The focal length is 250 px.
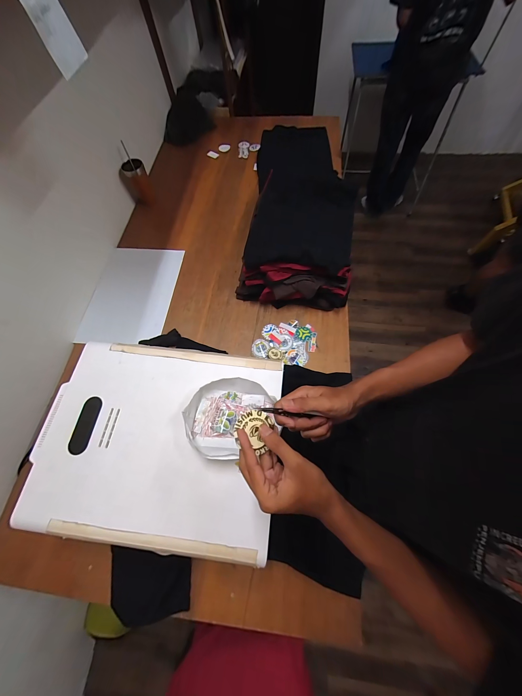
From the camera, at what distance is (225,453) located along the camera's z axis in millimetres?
474

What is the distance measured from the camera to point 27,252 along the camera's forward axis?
2.502ft

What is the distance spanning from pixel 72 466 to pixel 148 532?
0.21 m

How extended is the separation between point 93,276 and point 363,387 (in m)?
0.97

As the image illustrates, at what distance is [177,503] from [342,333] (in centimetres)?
62.3

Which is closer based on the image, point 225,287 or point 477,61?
point 225,287

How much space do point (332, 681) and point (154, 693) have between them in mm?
766

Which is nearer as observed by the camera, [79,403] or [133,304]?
[79,403]

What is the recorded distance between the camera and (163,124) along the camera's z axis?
1.17 meters

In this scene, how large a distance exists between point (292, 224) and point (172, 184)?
55.7cm

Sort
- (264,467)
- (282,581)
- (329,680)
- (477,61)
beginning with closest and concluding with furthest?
(264,467) < (282,581) < (329,680) < (477,61)

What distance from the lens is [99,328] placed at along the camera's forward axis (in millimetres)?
882

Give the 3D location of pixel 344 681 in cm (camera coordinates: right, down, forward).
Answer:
(34.7, 139.4, 104.1)

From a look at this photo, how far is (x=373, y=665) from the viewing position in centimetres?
108.0

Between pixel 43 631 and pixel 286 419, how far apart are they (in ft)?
5.59

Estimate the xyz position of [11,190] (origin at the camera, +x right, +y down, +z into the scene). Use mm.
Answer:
(-716, -450, 714)

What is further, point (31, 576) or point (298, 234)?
point (298, 234)

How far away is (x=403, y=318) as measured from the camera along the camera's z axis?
1708 millimetres

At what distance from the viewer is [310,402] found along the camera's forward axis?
35.2cm

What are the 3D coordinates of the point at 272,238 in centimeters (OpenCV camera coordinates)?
(4.8, -45.3, 103.1)

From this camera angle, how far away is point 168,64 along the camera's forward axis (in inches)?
48.21

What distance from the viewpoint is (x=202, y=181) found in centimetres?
109.8

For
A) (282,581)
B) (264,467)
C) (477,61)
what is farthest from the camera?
(477,61)
